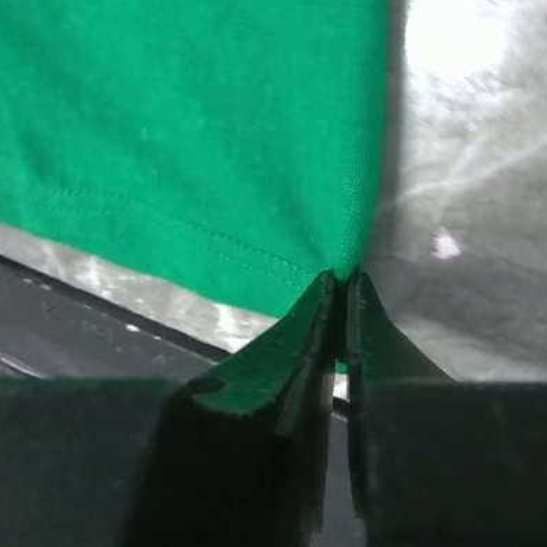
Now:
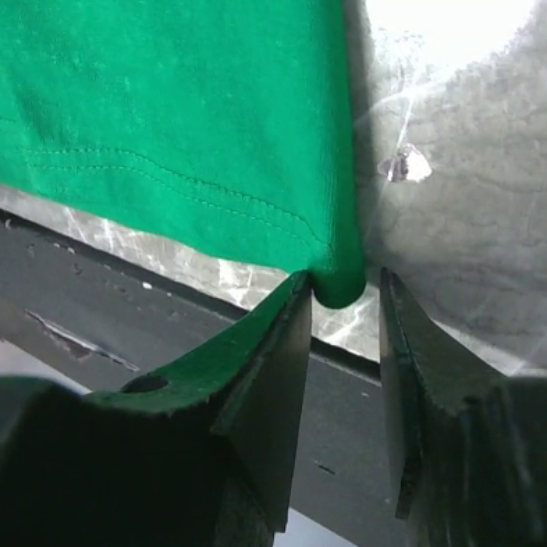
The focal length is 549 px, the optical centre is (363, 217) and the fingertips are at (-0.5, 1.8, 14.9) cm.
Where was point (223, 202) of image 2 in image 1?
[241, 256]
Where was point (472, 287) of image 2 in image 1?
[485, 353]
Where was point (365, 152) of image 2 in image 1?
[396, 230]
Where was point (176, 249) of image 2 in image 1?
[172, 296]
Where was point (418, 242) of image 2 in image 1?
[437, 312]
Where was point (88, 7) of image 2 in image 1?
[110, 58]
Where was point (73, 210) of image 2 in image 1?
[57, 248]
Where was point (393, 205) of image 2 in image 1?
[417, 277]
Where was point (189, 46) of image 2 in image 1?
[221, 110]
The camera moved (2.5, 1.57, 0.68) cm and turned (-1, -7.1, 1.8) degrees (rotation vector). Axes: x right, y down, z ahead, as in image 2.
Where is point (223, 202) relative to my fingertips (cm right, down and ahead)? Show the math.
In image 1: (241, 256)
Lens distortion: small
With the camera's turn undone = (241, 256) rotated by (1, 7.1, -1.8) degrees = (312, 248)
Shift in x = 312 − 223 = 89 px
Pixels from centre = 312 − 363 = -51 px
Depth = (focal length × move right − pixels from centre × move ahead) / shift = (549 × 2.5 − (-51) × 0.68) / 89 = (1372.5 − (-34.68)) / 89 = 1407.18 / 89 = 15.8 cm
Right of the camera = (x − centre x) × depth / focal length = (223 − 363) × 15.8 / 549 = -4.0 cm
Down from the camera = (y − centre y) × depth / focal length = (202 − 217) × 15.8 / 549 = -0.4 cm
From the fingertips = (right, down, depth) − fingertips = (-4.0, -0.4, 15.8) − (-0.5, 1.8, 14.9) = (-3.5, -2.2, 0.9) cm
Is that point where the fingertips would close? no
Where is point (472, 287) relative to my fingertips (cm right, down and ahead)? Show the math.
In image 1: (485, 353)
Lens distortion: small
With the camera's turn undone = (485, 353) rotated by (1, 7.1, -1.8) degrees = (562, 343)
Shift in x = 562 − 472 = 90 px
Pixels from centre = 562 − 363 = 199 px
Depth = (focal length × move right − pixels from centre × move ahead) / shift = (549 × 2.5 − 199 × 0.68) / 90 = (1372.5 − 135.32) / 90 = 1237.18 / 90 = 13.7 cm
Right of the camera = (x − centre x) × depth / focal length = (472 − 363) × 13.7 / 549 = 2.7 cm
Down from the camera = (y − centre y) × depth / focal length = (287 − 217) × 13.7 / 549 = 1.7 cm
From the fingertips = (right, down, depth) − fingertips = (2.7, 1.7, 13.7) − (-0.5, 1.8, 14.9) = (3.2, -0.1, -1.2) cm
Is that point where the fingertips would close? maybe
